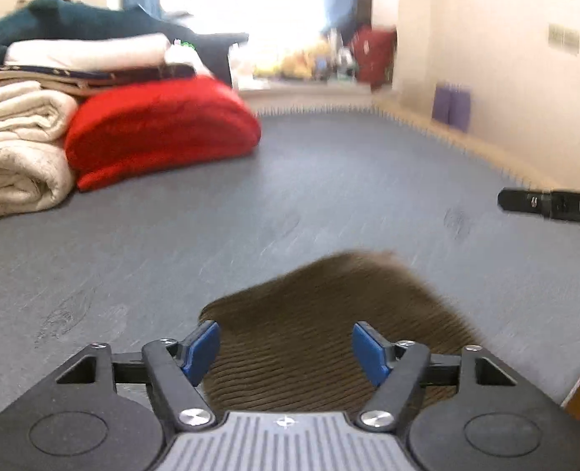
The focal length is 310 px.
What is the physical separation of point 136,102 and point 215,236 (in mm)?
431

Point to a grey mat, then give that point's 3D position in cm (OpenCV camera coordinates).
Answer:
(338, 190), at (11.4, -10.5, 71.2)

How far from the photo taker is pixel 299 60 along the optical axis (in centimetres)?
146.7

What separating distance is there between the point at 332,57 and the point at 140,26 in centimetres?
107.4

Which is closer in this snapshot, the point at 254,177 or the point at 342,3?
the point at 254,177

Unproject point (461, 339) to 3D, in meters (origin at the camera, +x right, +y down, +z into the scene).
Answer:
(0.179, 0.105, 0.273)

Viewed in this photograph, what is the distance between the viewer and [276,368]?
0.817ft

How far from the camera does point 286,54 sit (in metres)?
1.484

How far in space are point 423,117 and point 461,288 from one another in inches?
44.49

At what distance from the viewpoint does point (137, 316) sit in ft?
1.252

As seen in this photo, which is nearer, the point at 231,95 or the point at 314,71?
the point at 231,95

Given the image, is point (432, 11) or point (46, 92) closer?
point (46, 92)

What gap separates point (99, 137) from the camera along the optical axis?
0.652 metres

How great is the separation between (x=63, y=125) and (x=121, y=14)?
41.0 cm

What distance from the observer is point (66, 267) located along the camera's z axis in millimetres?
459

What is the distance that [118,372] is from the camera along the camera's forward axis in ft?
0.270

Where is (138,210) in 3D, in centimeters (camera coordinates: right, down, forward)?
(-33.7, -6.0, 63.3)

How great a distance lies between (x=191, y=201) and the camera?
2.171ft
